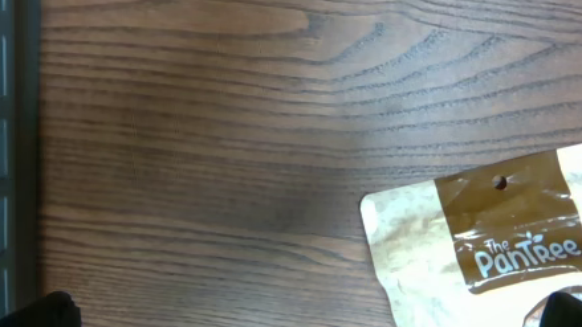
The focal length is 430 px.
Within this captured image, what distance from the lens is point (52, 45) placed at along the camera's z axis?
0.237 m

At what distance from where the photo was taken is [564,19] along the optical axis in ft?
0.738

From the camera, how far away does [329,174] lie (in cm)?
24.4

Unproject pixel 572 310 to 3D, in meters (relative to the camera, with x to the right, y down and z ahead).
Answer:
(0.054, 0.028, 0.080)

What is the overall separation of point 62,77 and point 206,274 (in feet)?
0.451

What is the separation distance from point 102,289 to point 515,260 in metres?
0.246

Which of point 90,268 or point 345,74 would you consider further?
point 90,268

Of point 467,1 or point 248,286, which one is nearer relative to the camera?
point 467,1

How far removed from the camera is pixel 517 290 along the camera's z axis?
0.824 ft

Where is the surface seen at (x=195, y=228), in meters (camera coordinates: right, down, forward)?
(-0.055, 0.038, 0.252)

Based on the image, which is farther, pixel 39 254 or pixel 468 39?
pixel 39 254

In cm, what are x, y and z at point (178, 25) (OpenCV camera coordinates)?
(-6.1, -7.4, 23.3)

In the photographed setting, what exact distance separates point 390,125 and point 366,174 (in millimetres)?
31

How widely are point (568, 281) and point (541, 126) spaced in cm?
9.6

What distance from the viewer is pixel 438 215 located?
246 mm

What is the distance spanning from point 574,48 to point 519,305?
0.495 ft

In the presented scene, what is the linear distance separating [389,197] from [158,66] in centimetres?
14.8

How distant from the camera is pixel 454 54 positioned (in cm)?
23.1

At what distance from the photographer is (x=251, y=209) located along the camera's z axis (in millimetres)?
249

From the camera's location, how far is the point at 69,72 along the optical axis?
0.785 feet

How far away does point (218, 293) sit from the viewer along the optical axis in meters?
0.258
